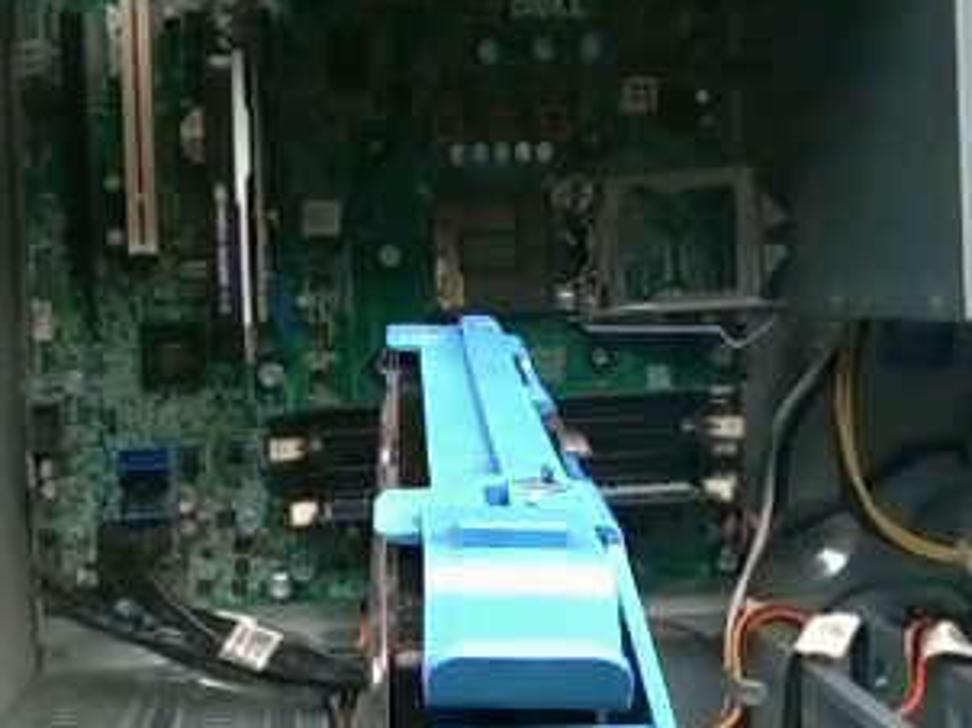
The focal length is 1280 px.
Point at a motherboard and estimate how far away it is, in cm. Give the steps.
Location: (288, 159)
Endpoints: (27, 255), (761, 232)
Span in pixels = sqrt((761 - 27)**2 + (255 - 232)**2) = 734 px
Physical span ~ 24.4 cm
Depth = focal length * physical span / span in pixels = 1280 * 24.4 / 734 = 42.6 cm
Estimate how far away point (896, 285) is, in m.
0.343
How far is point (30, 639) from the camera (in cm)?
42.1
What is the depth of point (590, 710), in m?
0.108
